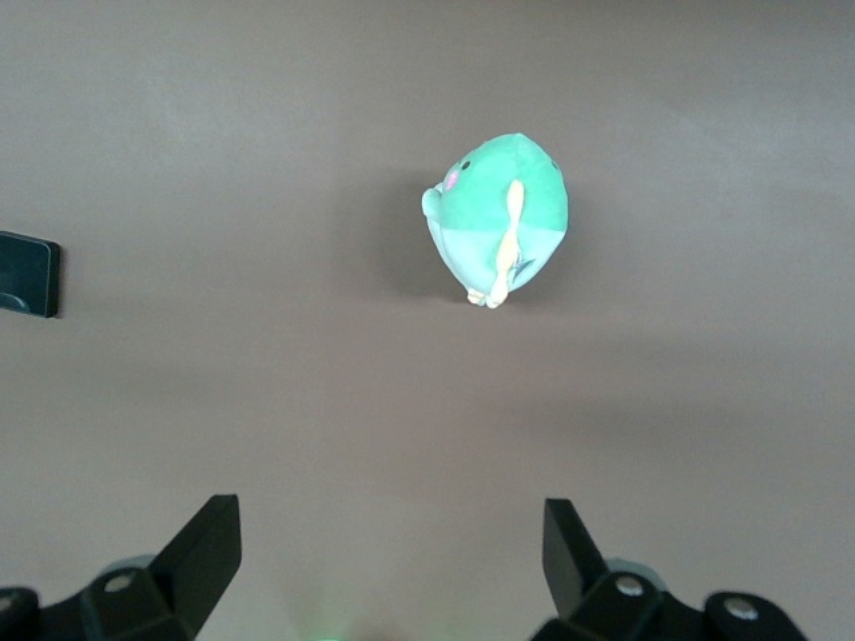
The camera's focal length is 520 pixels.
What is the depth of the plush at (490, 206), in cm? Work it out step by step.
Physical size ≈ 10.7 cm
Opposite edges: (454, 165), (543, 266)
Size in pixels = √((543 - 454)² + (266 - 165)²) = 135 px
Distance = focal length × physical size / size in pixels = 520 × 10.7 / 135 = 41.2 cm
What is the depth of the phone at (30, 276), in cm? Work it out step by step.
Physical size ≈ 8.6 cm
Opposite edges: (30, 237), (30, 314)
Size in pixels = 314 - 237 = 77 px
Distance = focal length × physical size / size in pixels = 520 × 8.6 / 77 = 58.1 cm
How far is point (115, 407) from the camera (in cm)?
60.6
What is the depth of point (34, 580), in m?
0.655
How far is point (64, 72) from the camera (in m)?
0.530
